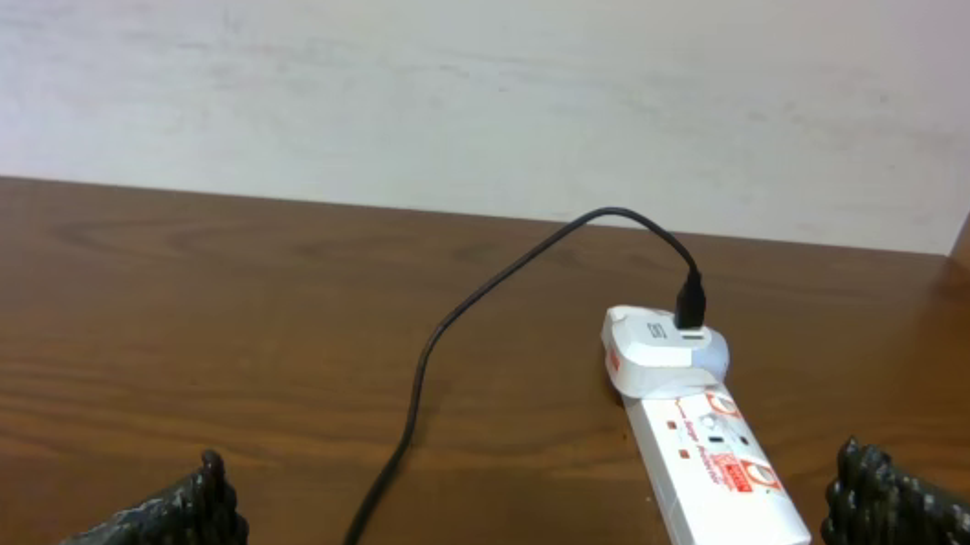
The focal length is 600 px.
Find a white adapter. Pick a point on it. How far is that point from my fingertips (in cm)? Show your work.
Where the fingertips would meet: pixel (521, 520), depth ≈ 9.5 cm
White adapter: pixel (738, 531), depth ≈ 27.5 cm
Ahead = object depth − fingertip depth = 27.5 − 9.5 = 18.0 cm
Right of the fingertips ≈ 10.0 cm
Down from the fingertips ≈ 7.2 cm
Total distance = √(ahead² + right² + down²) = √(18.0² + 10.0² + 7.2²) = 21.8 cm
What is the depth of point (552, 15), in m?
0.527
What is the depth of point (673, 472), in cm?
30.0
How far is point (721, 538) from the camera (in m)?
0.272
